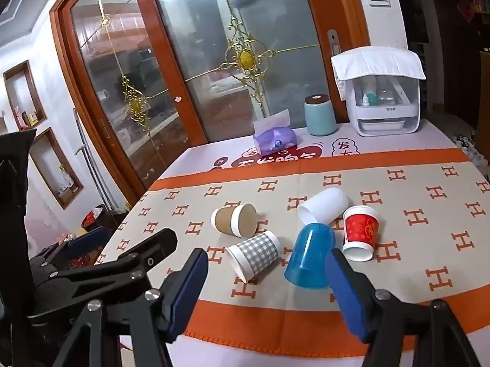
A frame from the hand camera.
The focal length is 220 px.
If the teal canister and the red cup seen at column 362, row 221 were slid sideways until both sat on one line of sight from the camera, which would be hidden behind the other, the teal canister or the red cup seen at column 362, row 221?
Answer: the teal canister
Would a depth camera at this viewpoint give the teal canister a lesser depth reading than the blue plastic cup seen at column 315, row 240?
Answer: no
